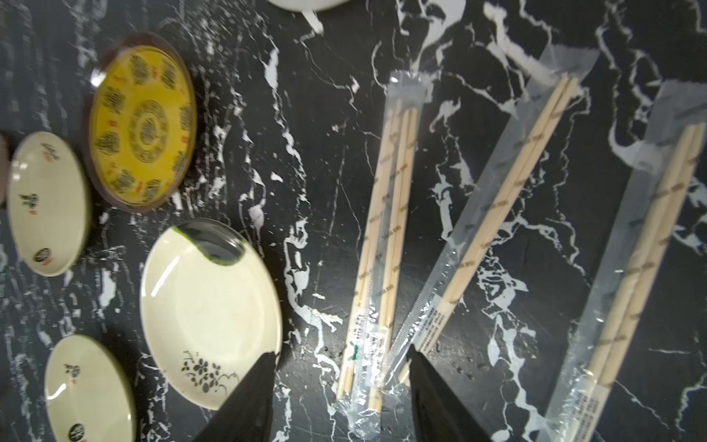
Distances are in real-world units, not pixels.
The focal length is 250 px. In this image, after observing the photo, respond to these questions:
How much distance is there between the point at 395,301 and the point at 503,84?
14.2 centimetres

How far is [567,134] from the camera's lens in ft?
0.449

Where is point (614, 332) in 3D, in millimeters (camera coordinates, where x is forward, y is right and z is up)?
(131, 144, -54)

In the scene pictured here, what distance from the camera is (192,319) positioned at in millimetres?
225

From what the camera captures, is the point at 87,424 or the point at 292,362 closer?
the point at 292,362

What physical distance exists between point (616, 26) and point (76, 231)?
47.1cm

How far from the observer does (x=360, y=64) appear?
173mm

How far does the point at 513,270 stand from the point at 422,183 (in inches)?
2.85

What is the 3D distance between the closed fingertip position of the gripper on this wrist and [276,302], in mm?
98

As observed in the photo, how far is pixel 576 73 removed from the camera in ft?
0.442

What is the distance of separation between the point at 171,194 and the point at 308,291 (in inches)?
5.60

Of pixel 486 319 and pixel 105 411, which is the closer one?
pixel 486 319

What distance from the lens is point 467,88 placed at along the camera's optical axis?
0.498ft

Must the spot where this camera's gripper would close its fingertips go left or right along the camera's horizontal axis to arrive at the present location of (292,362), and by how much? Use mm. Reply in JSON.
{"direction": "left", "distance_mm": 41}

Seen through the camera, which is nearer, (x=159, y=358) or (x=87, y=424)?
(x=159, y=358)

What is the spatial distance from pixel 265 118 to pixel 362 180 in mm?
94

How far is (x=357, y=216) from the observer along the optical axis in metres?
0.177

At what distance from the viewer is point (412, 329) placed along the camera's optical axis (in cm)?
16.7

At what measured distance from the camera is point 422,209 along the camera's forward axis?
16.3 cm

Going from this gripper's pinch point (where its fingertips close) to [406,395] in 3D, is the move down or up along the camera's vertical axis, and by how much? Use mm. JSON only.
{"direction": "down", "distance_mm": 60}

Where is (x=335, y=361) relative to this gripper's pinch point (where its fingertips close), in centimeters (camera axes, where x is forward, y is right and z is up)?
(9.2, -0.6, -4.6)

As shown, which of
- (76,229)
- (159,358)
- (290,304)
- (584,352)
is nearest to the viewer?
(584,352)

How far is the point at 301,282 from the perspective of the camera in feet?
0.638

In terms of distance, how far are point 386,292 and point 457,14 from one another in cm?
17.0

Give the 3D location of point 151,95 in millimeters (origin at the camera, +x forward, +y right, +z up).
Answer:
(232, -179, 113)

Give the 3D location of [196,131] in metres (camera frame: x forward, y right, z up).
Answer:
(0.221, -0.131, 0.077)

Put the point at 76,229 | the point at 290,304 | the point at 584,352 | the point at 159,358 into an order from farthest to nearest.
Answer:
the point at 76,229 > the point at 159,358 > the point at 290,304 > the point at 584,352
